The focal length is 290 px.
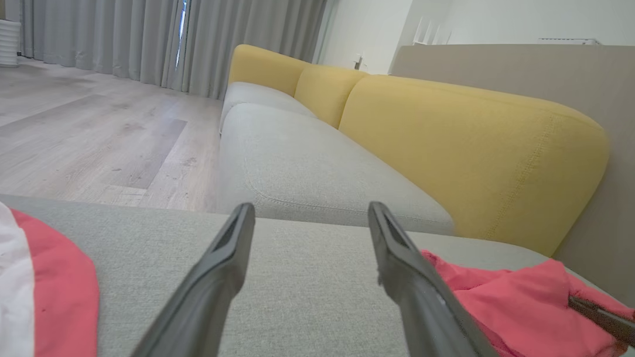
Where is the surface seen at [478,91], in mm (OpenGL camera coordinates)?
(494, 270, -895)

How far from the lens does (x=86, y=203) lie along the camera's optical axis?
1.050 ft

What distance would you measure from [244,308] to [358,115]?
1340mm

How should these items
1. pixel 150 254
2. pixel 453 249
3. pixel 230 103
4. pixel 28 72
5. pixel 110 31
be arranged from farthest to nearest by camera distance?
pixel 110 31 → pixel 28 72 → pixel 230 103 → pixel 453 249 → pixel 150 254

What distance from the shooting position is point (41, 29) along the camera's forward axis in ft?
8.61

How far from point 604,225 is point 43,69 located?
3.71m

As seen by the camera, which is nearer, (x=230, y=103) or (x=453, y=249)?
(x=453, y=249)

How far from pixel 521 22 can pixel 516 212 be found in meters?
1.15

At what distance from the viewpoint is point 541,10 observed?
1.27 meters

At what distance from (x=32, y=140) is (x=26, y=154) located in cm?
17.0

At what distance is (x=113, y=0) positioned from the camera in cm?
274.9

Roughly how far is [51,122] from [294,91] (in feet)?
5.90

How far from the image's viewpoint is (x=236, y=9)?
10.099ft

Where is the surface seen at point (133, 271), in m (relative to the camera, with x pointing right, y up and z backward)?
(-0.152, -0.077, -0.226)

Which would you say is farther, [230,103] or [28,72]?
[28,72]

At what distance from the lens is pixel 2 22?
78.31 inches

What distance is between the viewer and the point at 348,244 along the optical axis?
37.0 centimetres

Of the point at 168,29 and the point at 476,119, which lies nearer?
the point at 476,119

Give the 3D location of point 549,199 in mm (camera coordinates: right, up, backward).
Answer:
(566, -51, -698)

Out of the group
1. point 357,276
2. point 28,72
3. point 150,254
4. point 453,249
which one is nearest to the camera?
point 150,254

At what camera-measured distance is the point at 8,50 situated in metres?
2.10

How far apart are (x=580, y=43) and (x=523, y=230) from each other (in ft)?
2.34

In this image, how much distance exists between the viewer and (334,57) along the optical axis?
2.80 m
